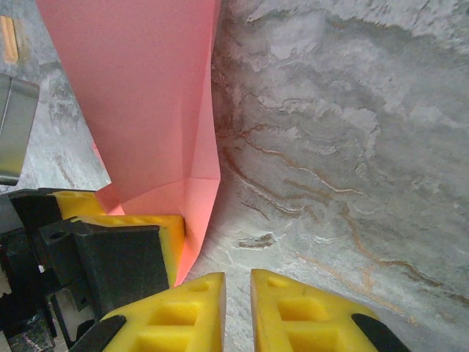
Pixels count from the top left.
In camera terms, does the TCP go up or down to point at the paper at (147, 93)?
Up.
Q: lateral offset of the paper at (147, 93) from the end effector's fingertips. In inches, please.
Left by 1.8 in.
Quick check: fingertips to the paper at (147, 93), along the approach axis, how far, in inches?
3.1 in.
